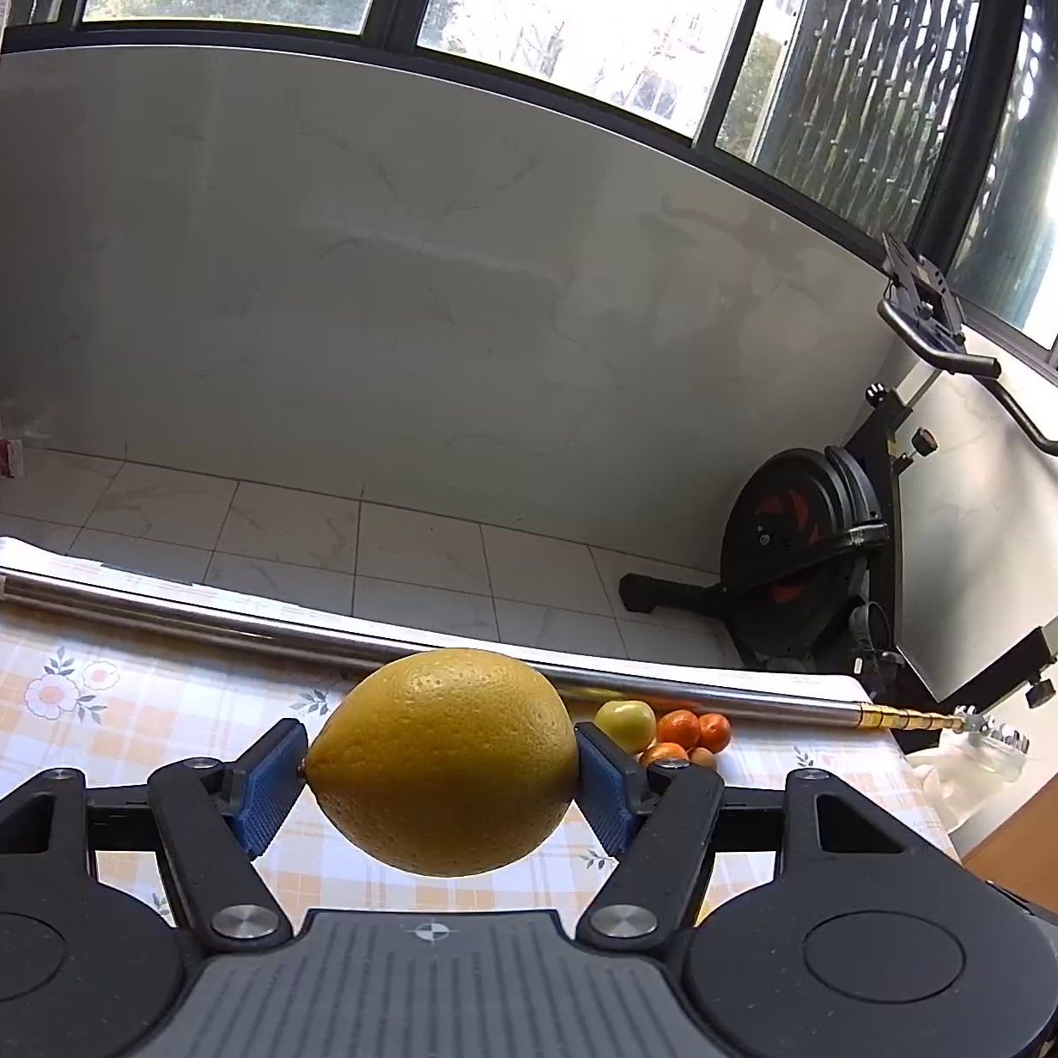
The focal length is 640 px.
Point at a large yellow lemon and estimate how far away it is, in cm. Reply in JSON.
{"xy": [443, 760], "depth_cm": 12.0}
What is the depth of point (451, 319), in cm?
126.1
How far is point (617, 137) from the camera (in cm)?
101.1
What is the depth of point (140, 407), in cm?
133.1
